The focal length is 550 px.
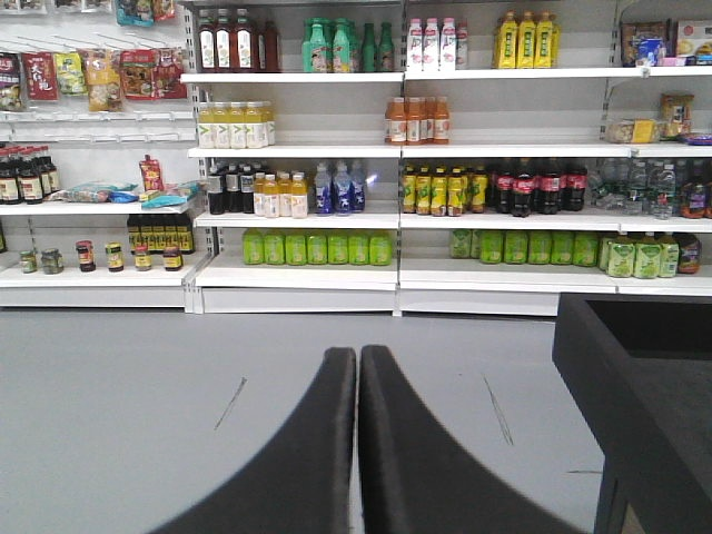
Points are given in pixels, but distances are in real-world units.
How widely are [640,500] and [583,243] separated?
6.698 feet

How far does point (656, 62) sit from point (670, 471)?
6.858 feet

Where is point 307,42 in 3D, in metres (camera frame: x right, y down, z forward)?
(-0.172, -0.797, 2.116)

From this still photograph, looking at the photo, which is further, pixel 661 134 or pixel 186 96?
pixel 186 96

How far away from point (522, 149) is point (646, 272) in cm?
71.7

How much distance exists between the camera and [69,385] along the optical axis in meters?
1.858

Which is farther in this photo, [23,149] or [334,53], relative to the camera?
[23,149]

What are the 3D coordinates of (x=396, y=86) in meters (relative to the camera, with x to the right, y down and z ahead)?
(0.191, -0.712, 2.386)

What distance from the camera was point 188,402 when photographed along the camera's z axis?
1.761m

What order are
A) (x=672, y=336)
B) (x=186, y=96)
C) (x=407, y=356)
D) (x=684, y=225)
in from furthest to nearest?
(x=186, y=96)
(x=684, y=225)
(x=407, y=356)
(x=672, y=336)

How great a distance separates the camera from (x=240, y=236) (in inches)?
105.16

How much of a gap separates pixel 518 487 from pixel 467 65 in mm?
1671

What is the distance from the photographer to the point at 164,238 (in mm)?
2580

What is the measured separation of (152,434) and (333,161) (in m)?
1.283

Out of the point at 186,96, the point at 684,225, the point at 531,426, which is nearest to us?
the point at 531,426

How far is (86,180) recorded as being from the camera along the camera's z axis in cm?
262.4

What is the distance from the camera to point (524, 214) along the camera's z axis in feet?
7.452

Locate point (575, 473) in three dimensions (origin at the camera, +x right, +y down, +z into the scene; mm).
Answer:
(578, 578, 1437)

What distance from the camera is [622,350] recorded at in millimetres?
567

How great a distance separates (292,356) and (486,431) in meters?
0.750

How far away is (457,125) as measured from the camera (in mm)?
2414

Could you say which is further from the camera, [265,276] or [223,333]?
[265,276]

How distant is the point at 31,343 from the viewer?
7.050 ft
